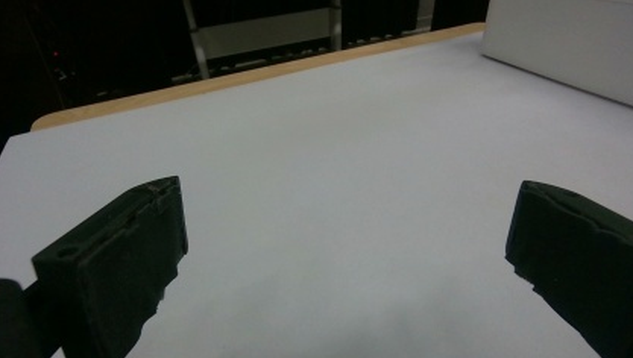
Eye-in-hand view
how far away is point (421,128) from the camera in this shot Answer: ~31.6 cm
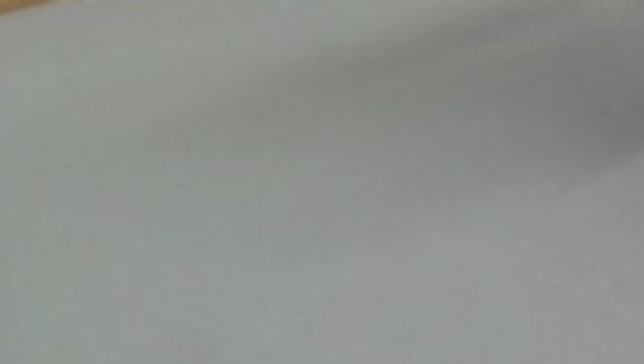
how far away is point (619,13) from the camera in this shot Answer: ~40.7 cm
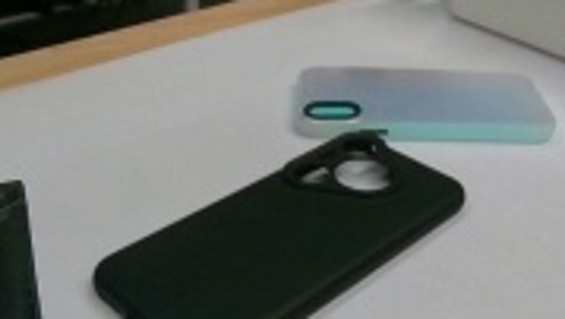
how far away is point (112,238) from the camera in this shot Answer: ~30.4 cm
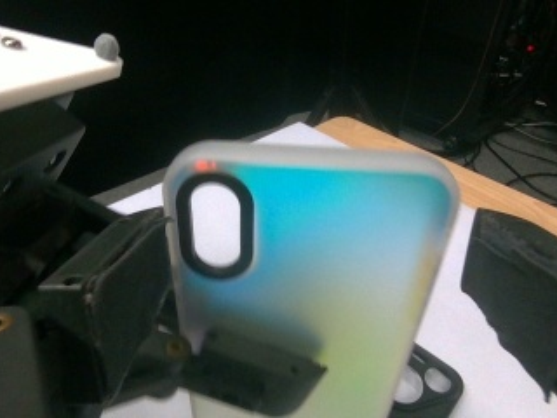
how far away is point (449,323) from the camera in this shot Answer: ~30.6 cm
